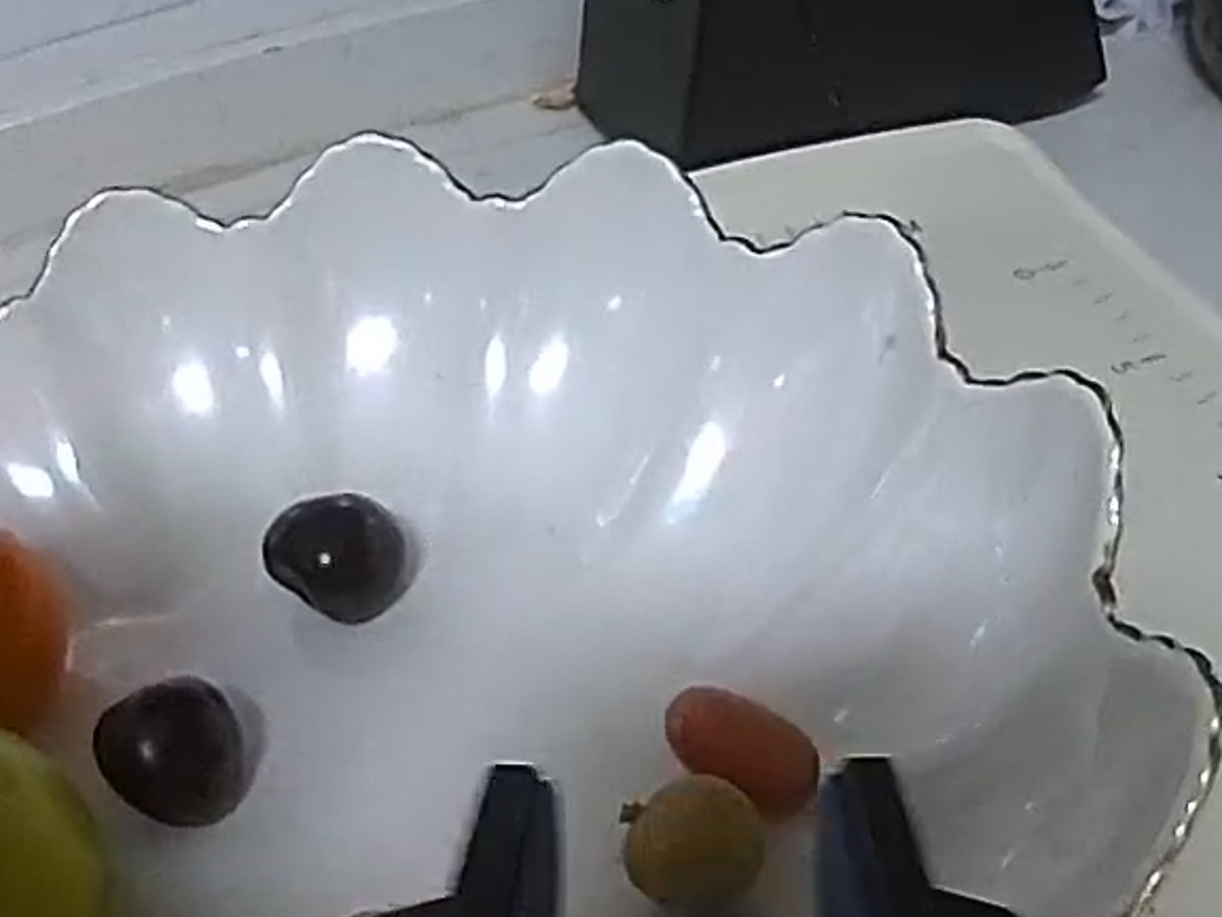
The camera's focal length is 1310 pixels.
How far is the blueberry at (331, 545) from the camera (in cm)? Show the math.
Real size: about 2.9 cm
Endpoints: (286, 511), (399, 596)
Size in pixels = sqrt((399 - 286)^2 + (596 - 511)^2) = 141 px
Distance from the camera = focal length * real size / size in pixels = 1310 * 2.9 / 141 = 26.9 cm
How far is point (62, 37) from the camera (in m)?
0.40
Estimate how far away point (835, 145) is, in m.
0.41
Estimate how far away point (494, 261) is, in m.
0.29
